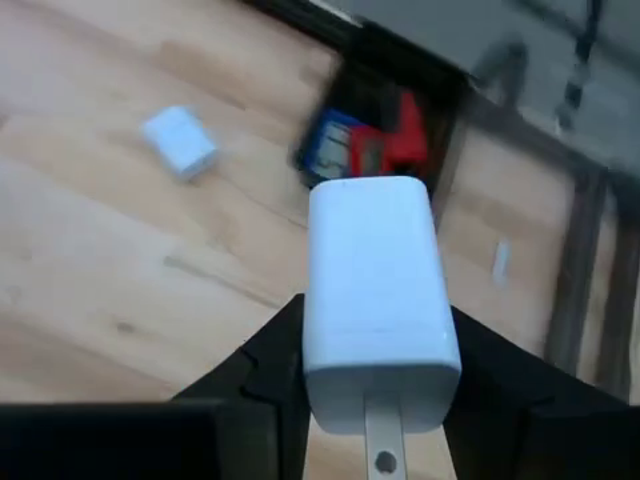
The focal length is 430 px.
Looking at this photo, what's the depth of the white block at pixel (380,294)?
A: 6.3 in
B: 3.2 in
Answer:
B
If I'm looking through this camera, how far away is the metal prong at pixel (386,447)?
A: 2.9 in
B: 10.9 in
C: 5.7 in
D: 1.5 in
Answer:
A
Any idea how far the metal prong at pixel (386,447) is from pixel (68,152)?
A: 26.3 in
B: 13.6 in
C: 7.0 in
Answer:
B
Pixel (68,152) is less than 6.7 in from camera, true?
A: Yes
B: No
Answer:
B
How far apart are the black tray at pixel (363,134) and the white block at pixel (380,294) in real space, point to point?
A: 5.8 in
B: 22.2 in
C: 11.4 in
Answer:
C
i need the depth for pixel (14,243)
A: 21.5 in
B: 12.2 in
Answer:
B
